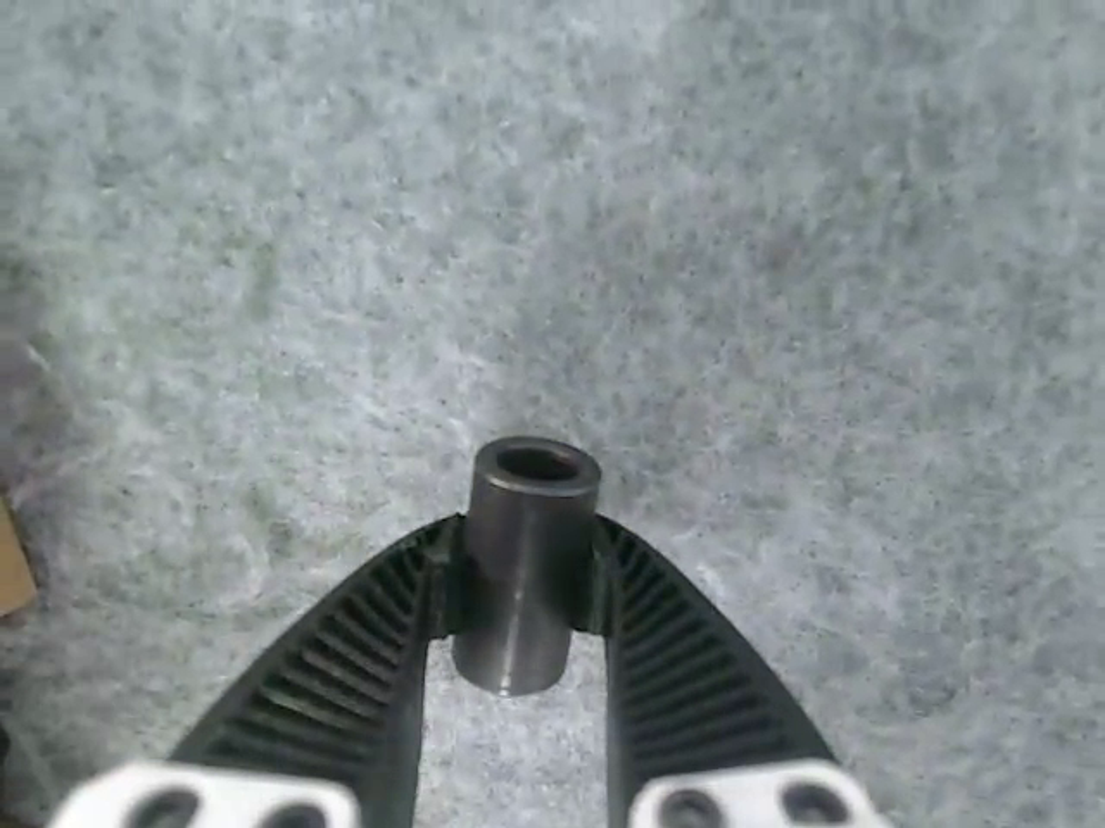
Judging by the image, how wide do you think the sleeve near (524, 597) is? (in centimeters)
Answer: The real-world width of the sleeve near (524, 597) is close to 2 cm.
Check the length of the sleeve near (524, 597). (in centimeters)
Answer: The longest side of the sleeve near (524, 597) is approximately 4 cm.
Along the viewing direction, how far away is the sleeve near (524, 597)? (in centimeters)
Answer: Seen from the camera, the sleeve near (524, 597) lies at a depth of 12 cm.
